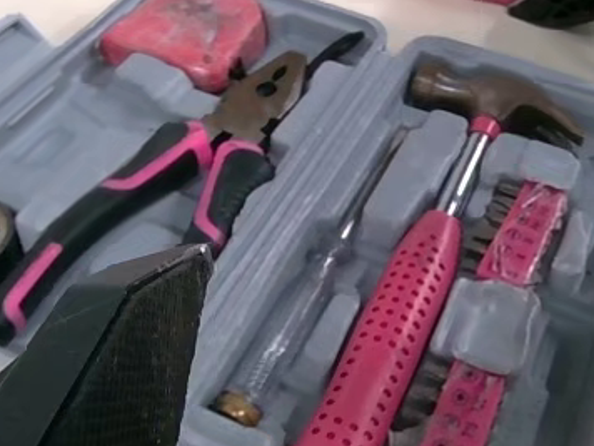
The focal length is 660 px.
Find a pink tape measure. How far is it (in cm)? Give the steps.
Location: (182, 24)
Opposite edges: (129, 13), (262, 50)
Span in the image = √((262 − 129)² + (50 − 13)²) = 138 px
True span ≈ 6.1 cm
Distance = focal length × true span ÷ span in the image = 660 × 6.1 ÷ 138 = 29.2 cm
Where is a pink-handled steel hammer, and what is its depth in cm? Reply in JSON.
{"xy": [416, 319], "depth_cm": 20.2}
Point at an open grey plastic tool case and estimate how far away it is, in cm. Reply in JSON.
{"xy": [42, 109], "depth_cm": 25.8}
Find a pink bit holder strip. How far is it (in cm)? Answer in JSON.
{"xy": [458, 431], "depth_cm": 18.1}
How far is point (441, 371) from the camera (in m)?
0.196
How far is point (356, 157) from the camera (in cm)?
24.5
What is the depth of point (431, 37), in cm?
28.6
